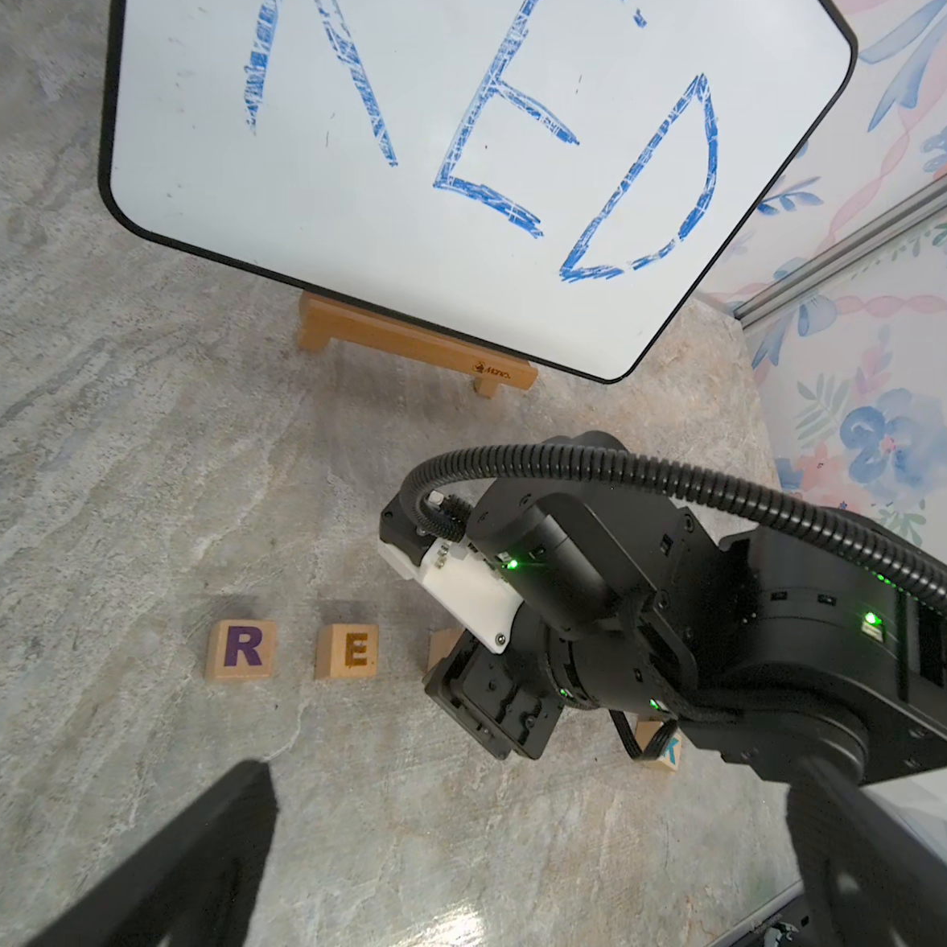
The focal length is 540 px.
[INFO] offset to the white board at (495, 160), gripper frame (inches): 1.0 left / 3.9 up / 13.1 forward
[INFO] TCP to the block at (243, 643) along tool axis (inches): 6.5
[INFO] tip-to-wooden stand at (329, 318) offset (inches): 5.5 left / 0.4 up / 12.1 forward
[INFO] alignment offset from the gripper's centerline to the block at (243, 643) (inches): 6.3 left / 4.9 down
